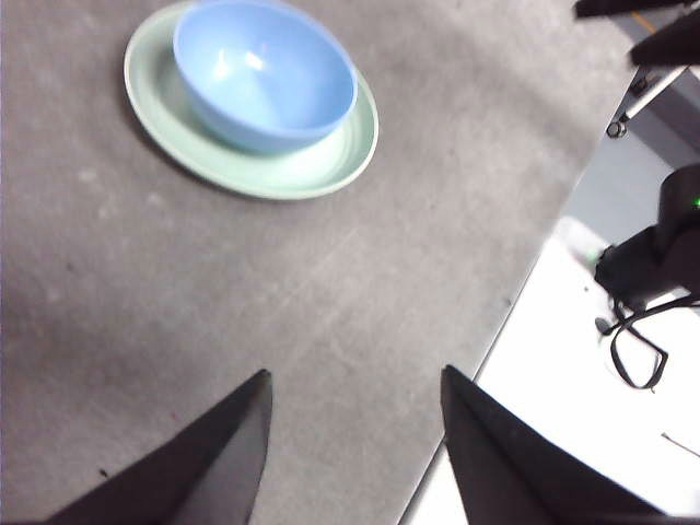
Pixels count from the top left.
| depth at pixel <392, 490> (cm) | 32 |
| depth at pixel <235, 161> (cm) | 38 |
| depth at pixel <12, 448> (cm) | 25 |
